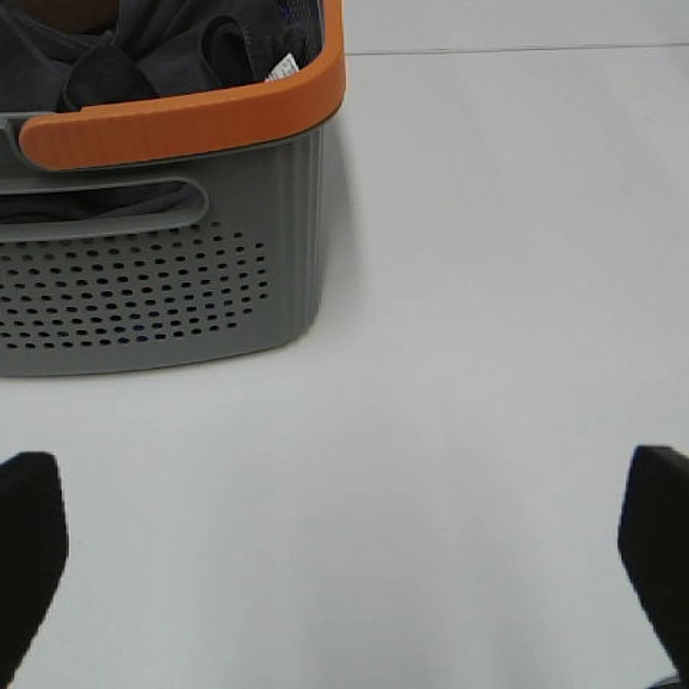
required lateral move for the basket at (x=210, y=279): left
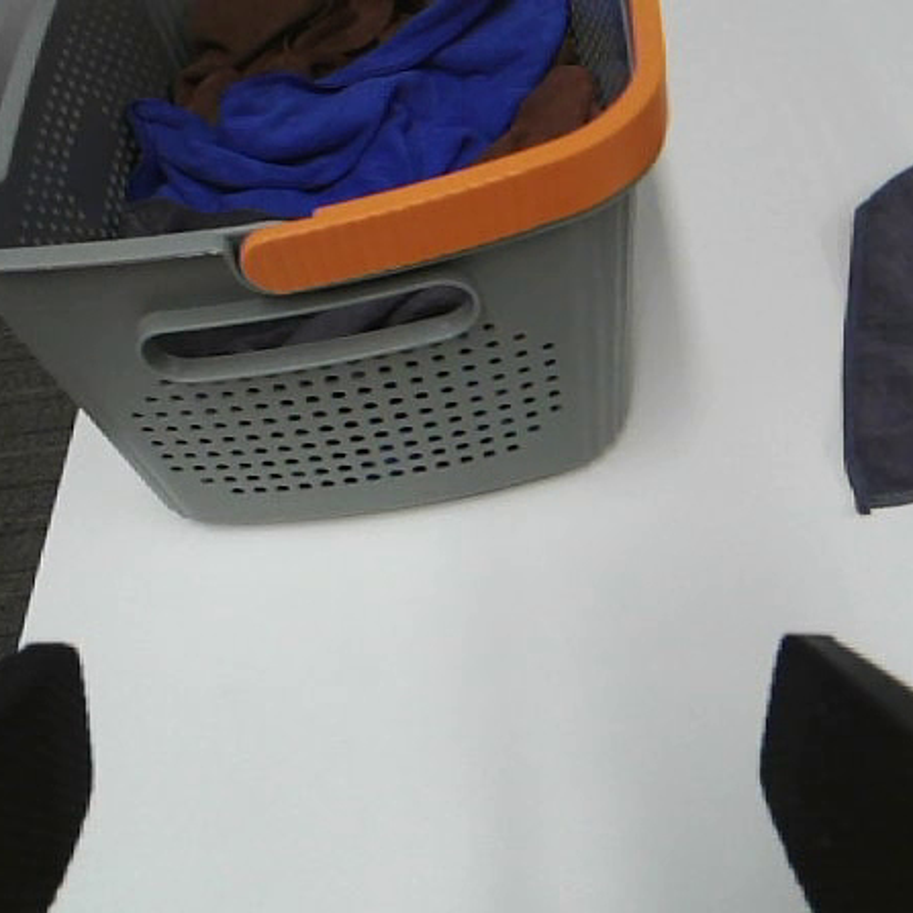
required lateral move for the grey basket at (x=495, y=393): right
